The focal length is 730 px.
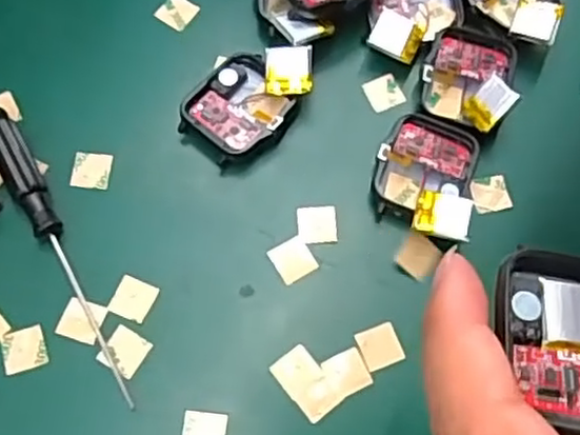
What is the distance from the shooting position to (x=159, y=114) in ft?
1.035

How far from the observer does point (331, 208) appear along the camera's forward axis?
0.980 ft

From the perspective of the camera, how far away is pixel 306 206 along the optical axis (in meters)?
0.298

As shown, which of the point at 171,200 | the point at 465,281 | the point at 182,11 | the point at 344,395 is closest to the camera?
the point at 465,281

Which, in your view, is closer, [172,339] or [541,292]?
[541,292]

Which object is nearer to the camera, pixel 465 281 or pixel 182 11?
pixel 465 281

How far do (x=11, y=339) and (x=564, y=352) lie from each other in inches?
7.98

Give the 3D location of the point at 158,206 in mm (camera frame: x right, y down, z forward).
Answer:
(-54, -4, 299)

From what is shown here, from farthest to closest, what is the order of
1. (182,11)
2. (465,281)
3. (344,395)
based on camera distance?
(182,11) > (344,395) > (465,281)

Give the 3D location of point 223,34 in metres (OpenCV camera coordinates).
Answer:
(-0.030, -0.083, 0.328)

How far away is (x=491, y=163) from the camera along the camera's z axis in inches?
12.13

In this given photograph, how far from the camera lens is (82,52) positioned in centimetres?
32.9

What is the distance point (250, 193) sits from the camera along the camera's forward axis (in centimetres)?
30.0

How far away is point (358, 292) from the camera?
0.946ft

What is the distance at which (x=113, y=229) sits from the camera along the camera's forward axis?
11.61 inches

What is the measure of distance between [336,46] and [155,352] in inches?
5.88

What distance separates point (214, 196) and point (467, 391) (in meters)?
0.172

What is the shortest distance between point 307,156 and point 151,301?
87 millimetres

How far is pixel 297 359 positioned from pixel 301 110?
105mm

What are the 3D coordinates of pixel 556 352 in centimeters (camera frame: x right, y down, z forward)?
(6.1, 3.1, 16.7)

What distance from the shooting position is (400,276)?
290 mm

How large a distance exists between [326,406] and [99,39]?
0.191 meters

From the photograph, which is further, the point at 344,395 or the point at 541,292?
the point at 344,395
